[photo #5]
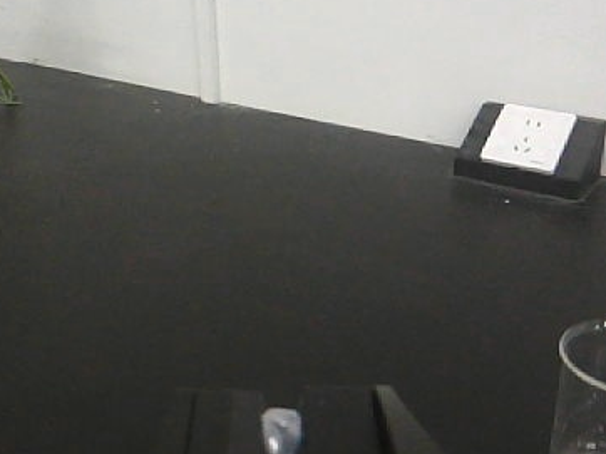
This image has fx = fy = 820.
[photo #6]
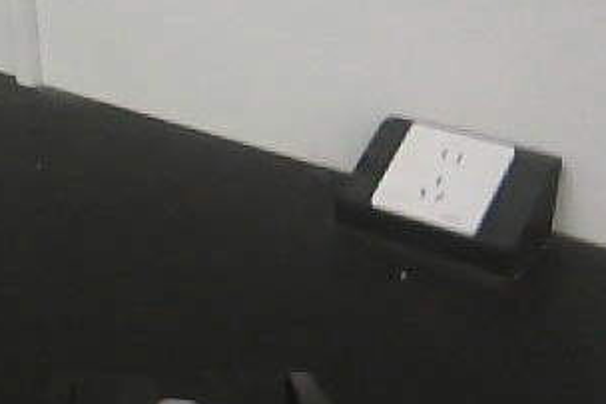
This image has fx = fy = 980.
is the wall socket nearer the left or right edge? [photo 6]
Right.

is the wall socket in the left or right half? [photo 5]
Right.

